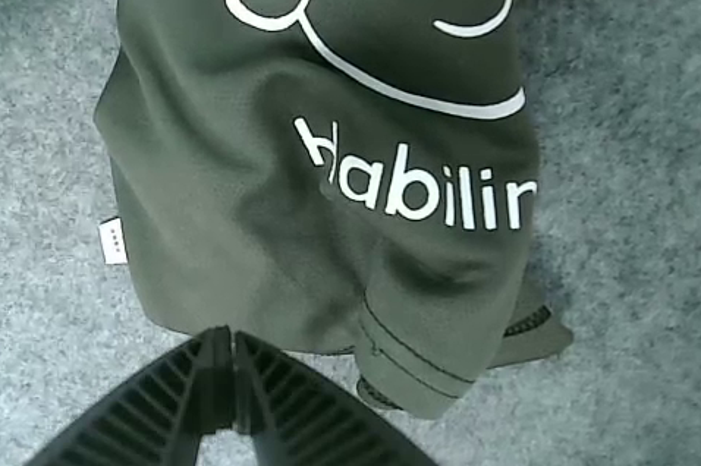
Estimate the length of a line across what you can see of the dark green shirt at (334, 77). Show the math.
Actual size: about 10.4 cm
Endpoints: (116, 10), (536, 140)
Apparent size = sqrt((536 - 116)^2 + (140 - 10)^2) = 440 px
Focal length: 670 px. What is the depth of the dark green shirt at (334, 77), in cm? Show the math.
Depth = focal length * actual size / apparent size = 670 * 10.4 / 440 = 15.8 cm
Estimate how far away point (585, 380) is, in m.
0.210
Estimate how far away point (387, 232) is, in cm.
15.8
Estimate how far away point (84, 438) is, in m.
0.096
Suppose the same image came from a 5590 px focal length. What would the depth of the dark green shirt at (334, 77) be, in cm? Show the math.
Depth = focal length * actual size / apparent size = 5590 * 10.4 / 440 = 132.1 cm
